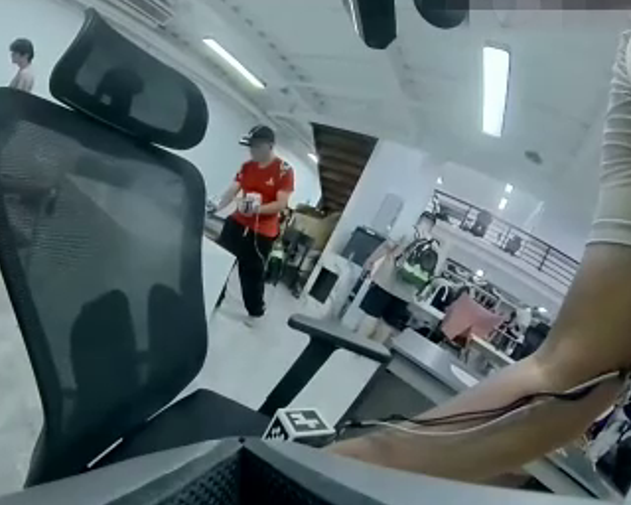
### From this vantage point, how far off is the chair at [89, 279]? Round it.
34 cm from the camera.

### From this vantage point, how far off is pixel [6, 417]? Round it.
58 cm from the camera.

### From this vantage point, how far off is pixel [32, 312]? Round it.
24 cm from the camera.

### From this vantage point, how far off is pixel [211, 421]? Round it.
57 cm from the camera.

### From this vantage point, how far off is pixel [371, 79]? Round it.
354 cm from the camera.

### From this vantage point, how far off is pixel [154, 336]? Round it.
47 cm from the camera.

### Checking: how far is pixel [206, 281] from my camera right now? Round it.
Approximately 168 cm.

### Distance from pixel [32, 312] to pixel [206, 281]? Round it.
Roughly 148 cm in a straight line.

